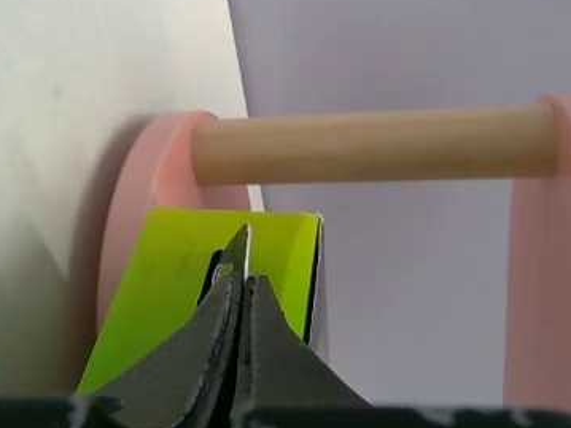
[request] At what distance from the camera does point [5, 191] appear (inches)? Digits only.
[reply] 7.5
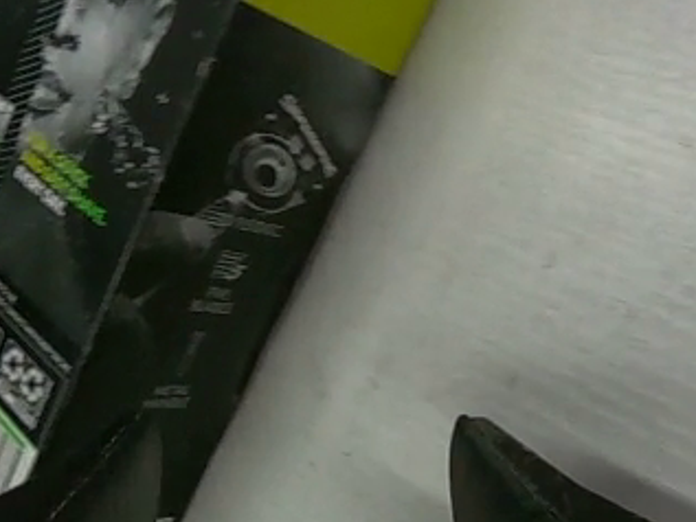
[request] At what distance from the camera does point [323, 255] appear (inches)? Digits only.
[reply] 8.3
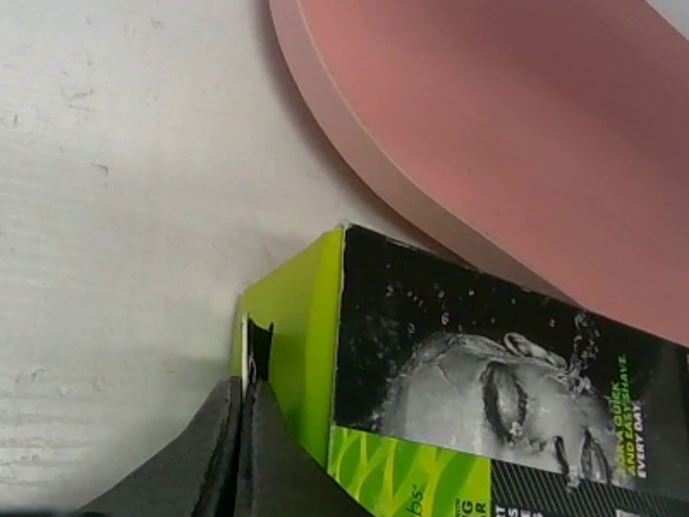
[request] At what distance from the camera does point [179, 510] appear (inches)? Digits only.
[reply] 2.9
